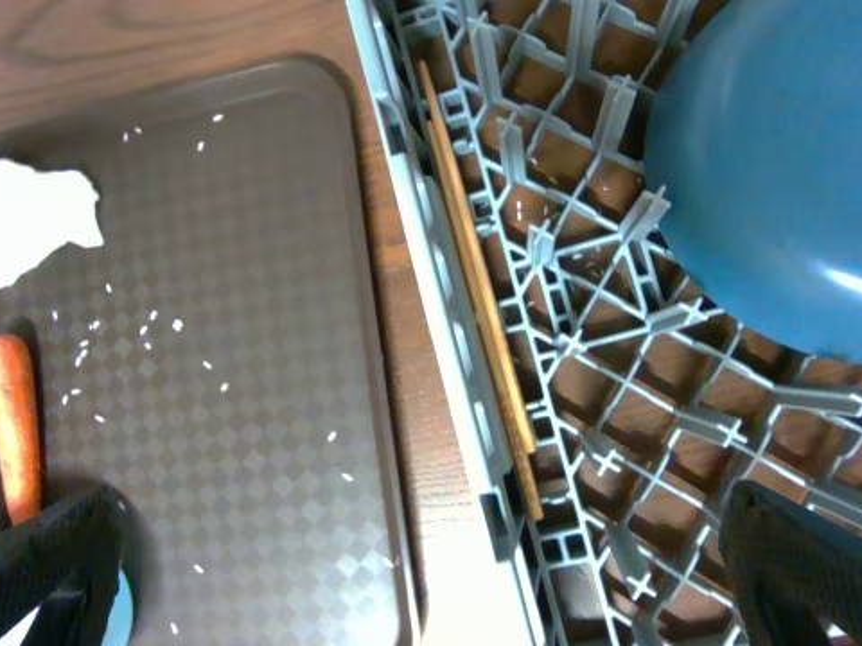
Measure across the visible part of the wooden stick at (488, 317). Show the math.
Physical span ≈ 27.7 cm
Edge pixels: (420, 61), (541, 514)
Span in pixels = √((541 − 420)² + (514 − 61)²) = 469 px
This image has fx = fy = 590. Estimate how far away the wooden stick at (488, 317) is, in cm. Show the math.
Depth = focal length × physical span ÷ span in pixels = 590 × 27.7 ÷ 469 = 34.8 cm
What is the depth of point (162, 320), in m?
0.395
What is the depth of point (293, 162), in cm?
38.6
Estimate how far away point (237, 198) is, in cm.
39.2
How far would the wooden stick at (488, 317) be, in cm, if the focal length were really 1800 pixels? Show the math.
Depth = focal length × physical span ÷ span in pixels = 1800 × 27.7 ÷ 469 = 106.3 cm
